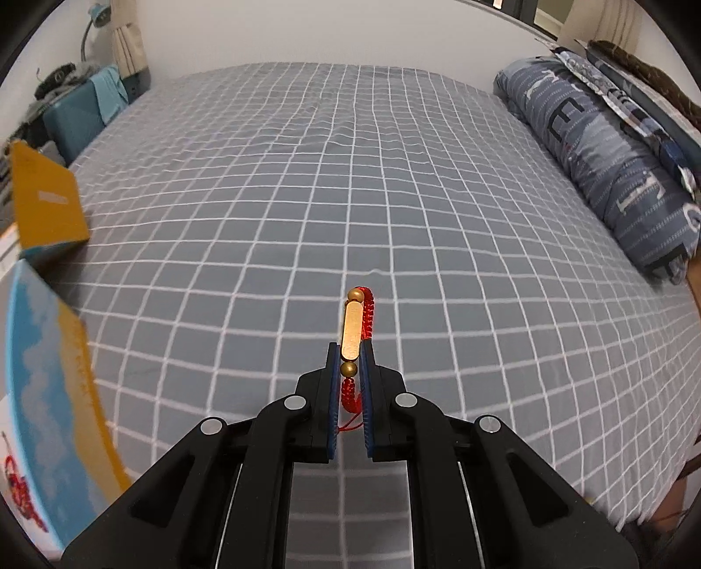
Prompt: The surface at (x=225, y=205) is how far from the surface at (x=232, y=470)?
Response: The distance is about 32.5 cm.

Prompt: Report the depth value at the surface at (x=147, y=431).
Response: Roughly 14.9 cm.

Prompt: Order the surface at (x=281, y=418) and the surface at (x=225, y=205) by distance to the camera: which is closest?
Response: The surface at (x=281, y=418) is closer.

